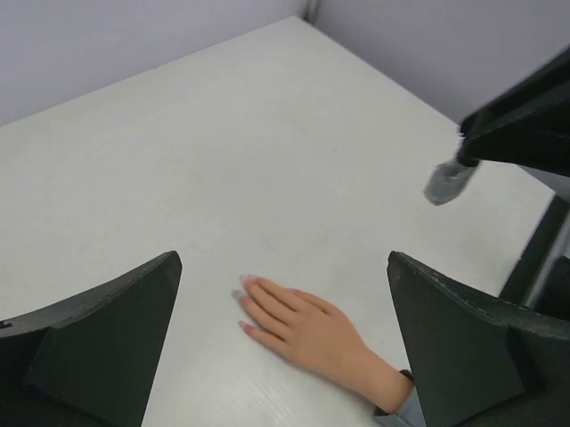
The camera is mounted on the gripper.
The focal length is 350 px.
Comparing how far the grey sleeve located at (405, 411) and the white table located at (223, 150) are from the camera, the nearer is the grey sleeve.
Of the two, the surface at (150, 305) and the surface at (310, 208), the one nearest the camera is the surface at (150, 305).
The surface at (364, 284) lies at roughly 48.6 centimetres from the camera.
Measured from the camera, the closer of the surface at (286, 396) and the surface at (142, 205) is the surface at (286, 396).
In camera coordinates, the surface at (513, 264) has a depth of 55.1 centimetres.
